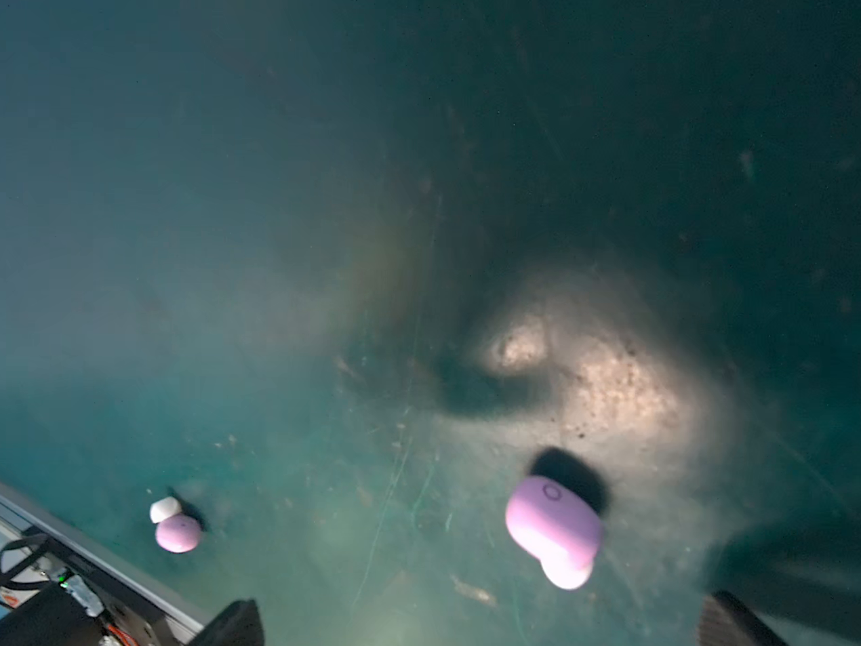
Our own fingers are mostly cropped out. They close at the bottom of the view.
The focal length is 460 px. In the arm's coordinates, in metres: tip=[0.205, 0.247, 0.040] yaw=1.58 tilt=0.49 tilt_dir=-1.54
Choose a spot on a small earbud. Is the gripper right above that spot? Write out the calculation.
Small earbud: pixel (177, 530)
Spot straight below the gripper: (522, 521)
Gap right in the image ≈ -0.163 m
Gap up in the image ≈ -0.073 m
Image right, in the arm's axes = (cos(yaw), sin(yaw)) = (cos(1.58), sin(1.58)) = (-0.009, 1.000)
Image up, in the arm's axes = (-sin(yaw), cos(yaw)) = (-1.000, -0.009)
Move = gap right × image right + gap up × image up = -0.163 × (-0.009, 1.000) + (-0.073) × (-1.000, -0.009) = (0.074, -0.162) m
New position = tip + move = (0.205, 0.247) + (0.074, -0.162) = (0.279, 0.085) m
Length of the move = √(0.074² + (-0.162)²) = 0.178 m
Lined up (within 0.02 m)? 0.178 ≥ 0.02, so no
